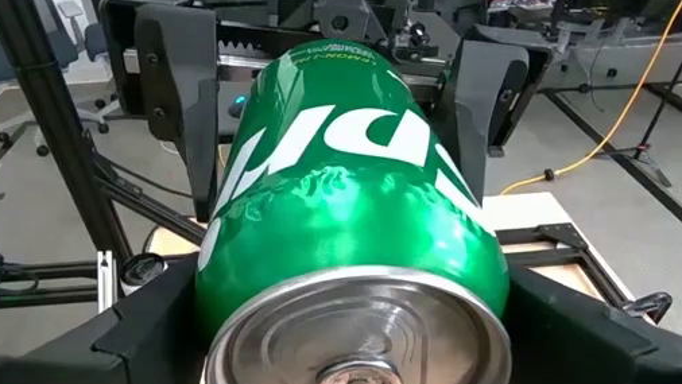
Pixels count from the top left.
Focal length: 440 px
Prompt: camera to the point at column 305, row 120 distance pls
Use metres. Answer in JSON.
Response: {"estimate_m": 0.096}

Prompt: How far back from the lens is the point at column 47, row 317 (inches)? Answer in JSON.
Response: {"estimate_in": 63.7}

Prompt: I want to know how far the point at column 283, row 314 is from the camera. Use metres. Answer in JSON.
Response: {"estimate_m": 0.071}

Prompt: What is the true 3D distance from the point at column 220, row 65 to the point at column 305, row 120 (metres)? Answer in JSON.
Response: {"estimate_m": 0.098}

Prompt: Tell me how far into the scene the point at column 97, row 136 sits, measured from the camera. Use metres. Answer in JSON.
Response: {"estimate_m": 2.628}

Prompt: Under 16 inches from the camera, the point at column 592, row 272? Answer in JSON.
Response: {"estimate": false}

